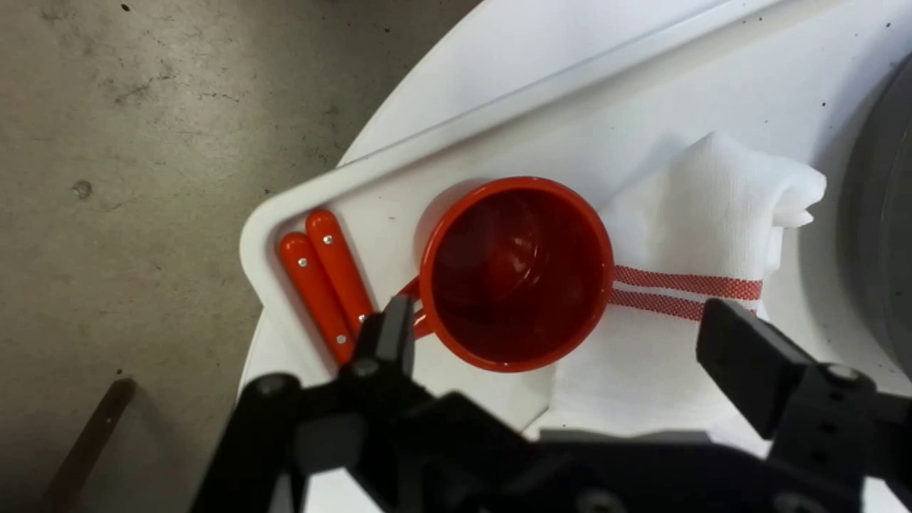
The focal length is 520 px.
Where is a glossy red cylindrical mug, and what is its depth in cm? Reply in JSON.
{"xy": [511, 286], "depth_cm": 30.2}
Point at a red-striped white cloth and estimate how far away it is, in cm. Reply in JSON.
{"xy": [698, 219], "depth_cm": 26.3}
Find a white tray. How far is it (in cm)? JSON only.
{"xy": [739, 73], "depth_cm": 30.6}
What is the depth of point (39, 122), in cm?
93.2
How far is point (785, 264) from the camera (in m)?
0.35
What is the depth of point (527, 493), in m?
0.07
